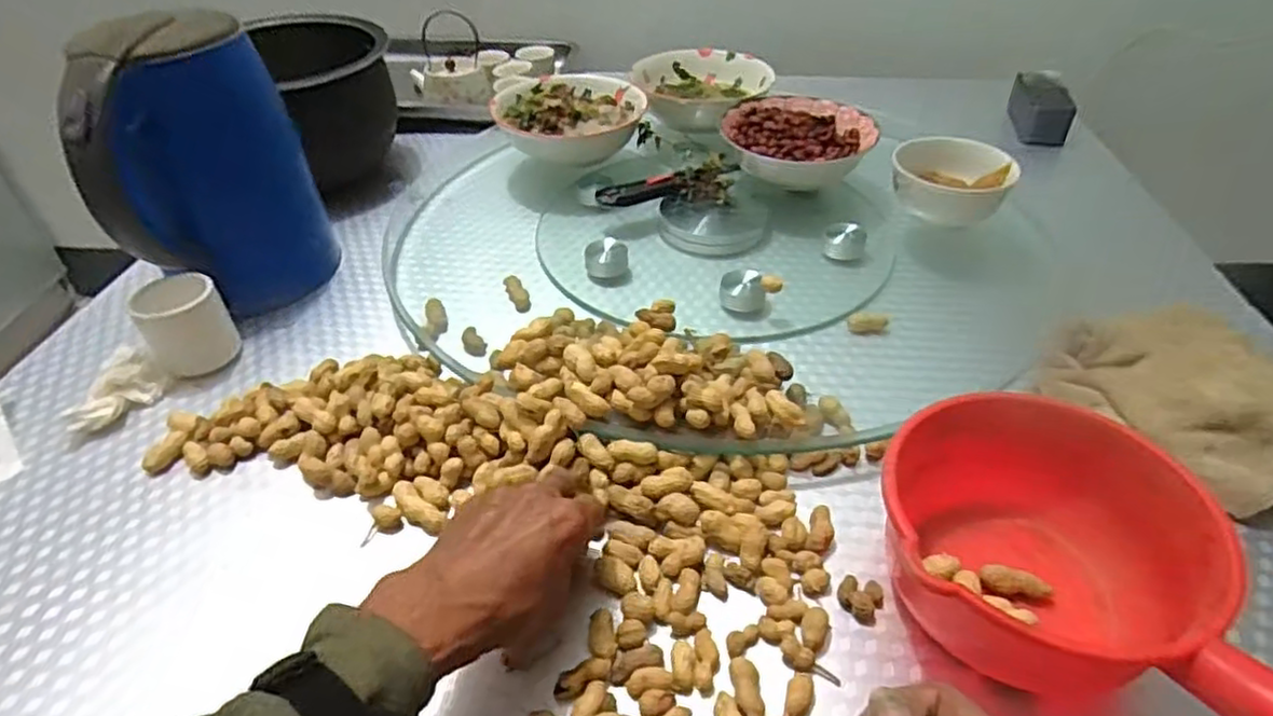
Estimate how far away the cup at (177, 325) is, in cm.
60.2
